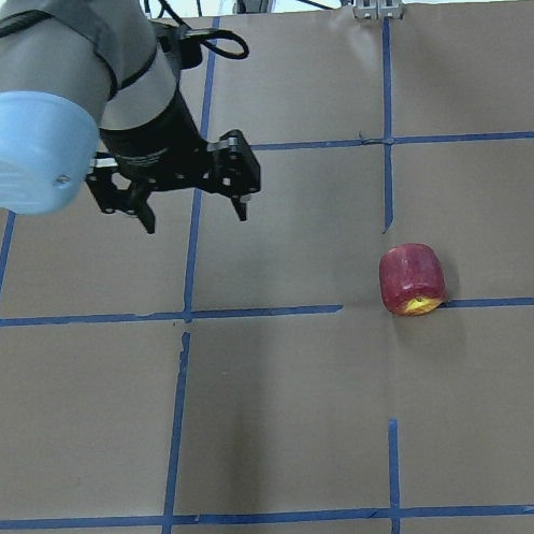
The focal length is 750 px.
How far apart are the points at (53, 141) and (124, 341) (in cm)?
49.1
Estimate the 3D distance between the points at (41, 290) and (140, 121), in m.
0.43
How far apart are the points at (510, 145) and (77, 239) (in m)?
0.56
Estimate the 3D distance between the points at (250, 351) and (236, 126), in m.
0.33
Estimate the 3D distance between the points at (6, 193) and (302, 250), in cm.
49.5
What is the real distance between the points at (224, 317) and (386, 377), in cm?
20.9
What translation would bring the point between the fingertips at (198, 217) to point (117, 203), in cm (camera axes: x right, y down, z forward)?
-6.5, -0.7, -4.1
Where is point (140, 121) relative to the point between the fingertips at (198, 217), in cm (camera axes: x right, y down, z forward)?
-0.4, -5.0, -17.1
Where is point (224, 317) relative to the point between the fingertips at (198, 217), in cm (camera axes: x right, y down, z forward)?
-0.5, 9.8, 15.3
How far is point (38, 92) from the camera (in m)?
0.42
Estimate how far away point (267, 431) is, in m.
0.83
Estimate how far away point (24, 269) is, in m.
0.94
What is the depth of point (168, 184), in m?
0.67
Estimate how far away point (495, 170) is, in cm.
95.2
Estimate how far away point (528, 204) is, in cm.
93.3
